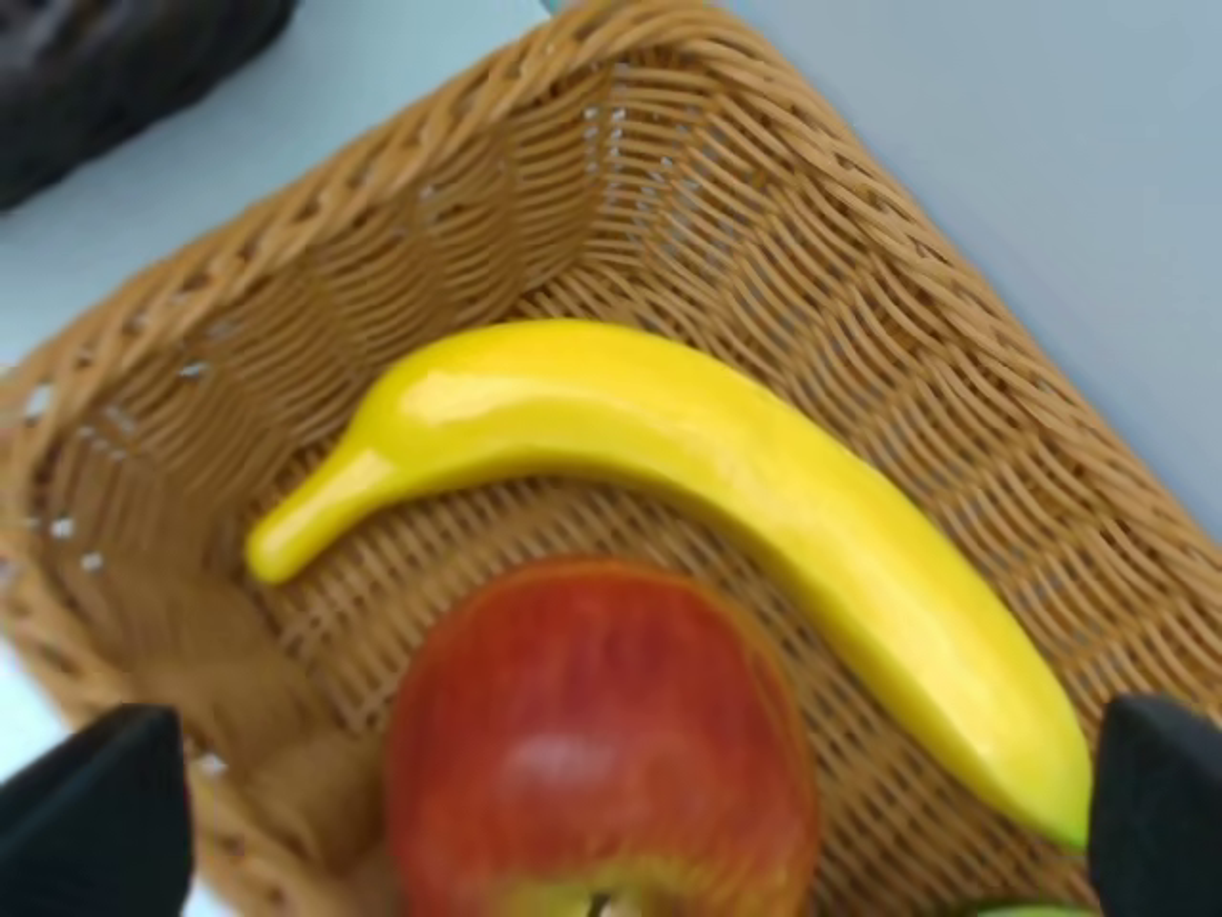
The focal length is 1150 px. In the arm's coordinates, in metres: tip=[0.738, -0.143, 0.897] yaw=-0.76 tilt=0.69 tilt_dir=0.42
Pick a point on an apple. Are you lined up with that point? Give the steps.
Apple: at (596, 744)
Where the gripper would land if lowered straight down: (524, 758)
Gap right in the image ≈ 0.010 m
Gap up in the image ≈ 0.003 m
Image right, in the arm's axes = (cos(yaw), sin(yaw)) = (cos(-0.76), sin(-0.76)) = (0.725, -0.689)
Image up, in the arm's axes = (-sin(yaw), cos(yaw)) = (0.689, 0.725)
Move = gap right × image right + gap up × image up = 0.010 × (0.725, -0.689) + 0.003 × (0.689, 0.725) = (0.009, -0.005) m
Goal = tip + move = (0.738, -0.143) + (0.009, -0.005) = (0.747, -0.148) m
Length of the move = √(0.009² + (-0.005)²) = 0.010 m
Lined up (within 0.02 m)? 0.010 < 0.02, so yes
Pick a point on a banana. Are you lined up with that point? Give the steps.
Banana: at (558, 396)
Where the gripper would land if lowered straight down: (524, 758)
Gap right in the image ≈ 0.017 m
Gap up in the image ≈ 0.072 m
Image right, in the arm's axes = (cos(yaw), sin(yaw)) = (cos(-0.76), sin(-0.76)) = (0.725, -0.689)
Image up, in the arm's axes = (-sin(yaw), cos(yaw)) = (0.689, 0.725)
Move = gap right × image right + gap up × image up = 0.017 × (0.725, -0.689) + 0.072 × (0.689, 0.725) = (0.062, 0.040) m
Goal = tip + move = (0.738, -0.143) + (0.062, 0.040) = (0.800, -0.103) m
Length of the move = √(0.062² + 0.040²) = 0.074 m
Lined up (within 0.02 m)? 0.074 ≥ 0.02, so no
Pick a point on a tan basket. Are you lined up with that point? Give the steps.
Tan basket: at (634, 167)
Where the gripper would land if lowered straight down: (524, 758)
Gap right in the image ≈ 0.039 m
Gap up in the image ≈ 0.133 m
Image right, in the arm's axes = (cos(yaw), sin(yaw)) = (cos(-0.76), sin(-0.76)) = (0.725, -0.689)
Image up, in the arm's axes = (-sin(yaw), cos(yaw)) = (0.689, 0.725)
Move = gap right × image right + gap up × image up = 0.039 × (0.725, -0.689) + 0.133 × (0.689, 0.725) = (0.120, 0.070) m
Goal = tip + move = (0.738, -0.143) + (0.120, 0.070) = (0.858, -0.073) m
Length of the move = √(0.120² + 0.070²) = 0.139 m
Lined up (within 0.02 m)? 0.139 ≥ 0.02, so no
